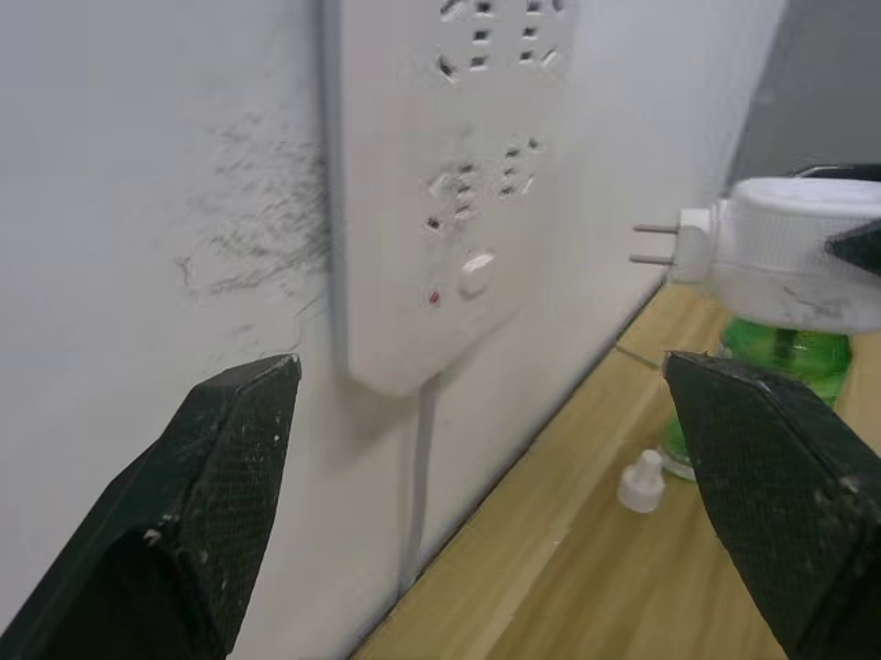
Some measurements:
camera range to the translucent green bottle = 0.22 m
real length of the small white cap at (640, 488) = 0.04 m
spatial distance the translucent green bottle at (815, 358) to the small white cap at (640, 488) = 0.16 m
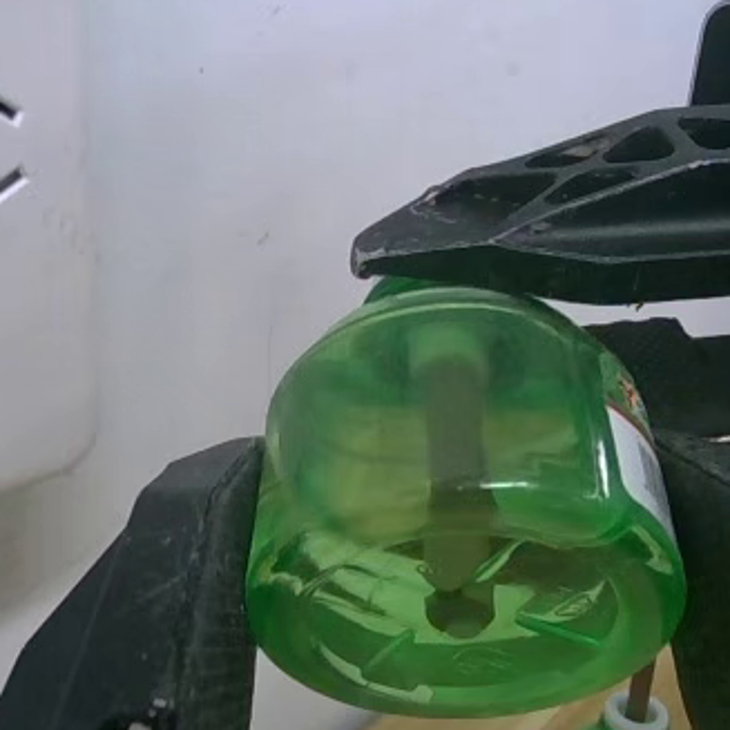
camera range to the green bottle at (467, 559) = 0.08 m
